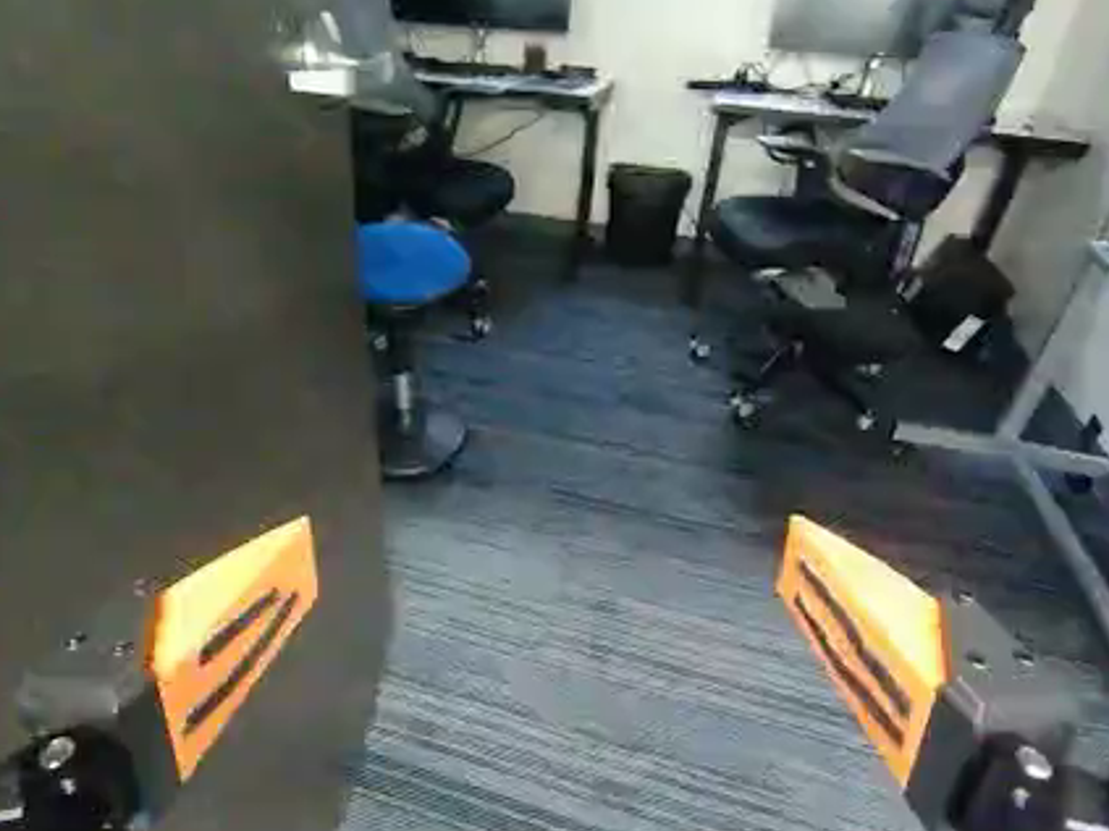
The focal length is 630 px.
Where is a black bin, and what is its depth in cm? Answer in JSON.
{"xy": [648, 195], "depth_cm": 275.1}
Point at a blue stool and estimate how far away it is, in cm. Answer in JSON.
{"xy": [415, 263], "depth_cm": 129.8}
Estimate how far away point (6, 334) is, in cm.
30.2
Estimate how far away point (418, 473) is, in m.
1.509
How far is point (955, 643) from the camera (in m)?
0.127
